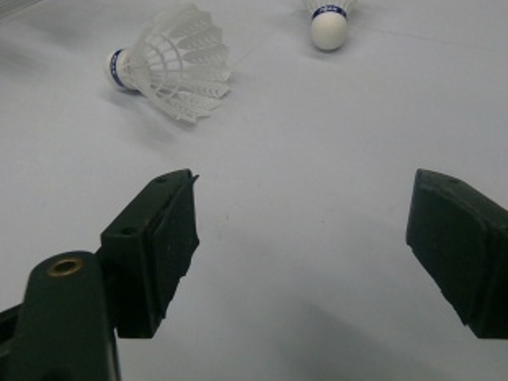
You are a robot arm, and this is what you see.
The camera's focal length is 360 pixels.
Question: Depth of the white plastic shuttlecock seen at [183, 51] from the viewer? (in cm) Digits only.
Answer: 20.1

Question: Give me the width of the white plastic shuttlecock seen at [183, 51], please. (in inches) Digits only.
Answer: 2.2

